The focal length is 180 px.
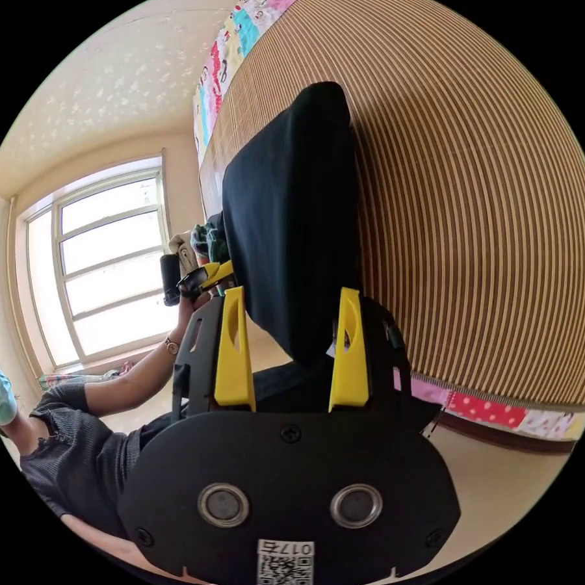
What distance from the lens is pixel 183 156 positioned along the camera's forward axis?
1.241 meters

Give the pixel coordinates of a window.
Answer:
(102, 267)

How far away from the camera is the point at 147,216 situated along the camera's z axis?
1.373m

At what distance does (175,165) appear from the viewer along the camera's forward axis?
48.37 inches

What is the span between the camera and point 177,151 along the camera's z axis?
3.929 feet

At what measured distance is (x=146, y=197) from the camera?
1.340 meters

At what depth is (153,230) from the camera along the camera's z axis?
4.674 ft

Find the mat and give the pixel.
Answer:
[472, 202]
